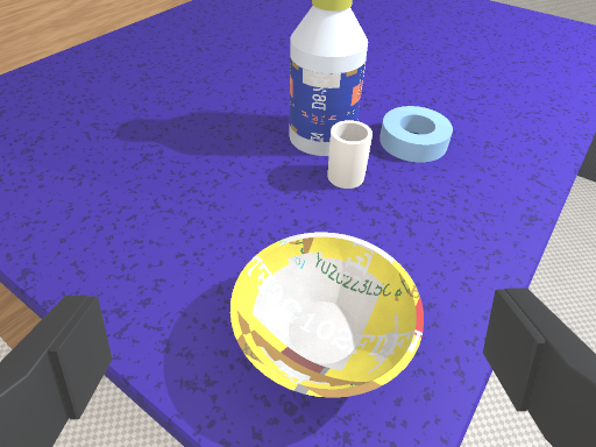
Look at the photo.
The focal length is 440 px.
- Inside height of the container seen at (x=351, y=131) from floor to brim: 0.043 meters
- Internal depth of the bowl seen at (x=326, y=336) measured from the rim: 0.031 meters
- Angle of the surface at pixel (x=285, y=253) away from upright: 33°
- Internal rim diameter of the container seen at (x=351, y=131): 0.026 meters
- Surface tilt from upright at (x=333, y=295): 50°
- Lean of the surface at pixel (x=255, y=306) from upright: 42°
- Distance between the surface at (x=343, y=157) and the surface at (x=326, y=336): 0.143 meters
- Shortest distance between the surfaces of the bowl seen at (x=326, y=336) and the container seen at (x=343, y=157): 0.082 meters
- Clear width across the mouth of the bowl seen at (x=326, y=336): 0.099 meters
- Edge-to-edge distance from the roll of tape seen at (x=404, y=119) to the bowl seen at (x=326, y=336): 0.138 meters
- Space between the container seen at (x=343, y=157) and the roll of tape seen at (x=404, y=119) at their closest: 0.038 meters
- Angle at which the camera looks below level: 46°
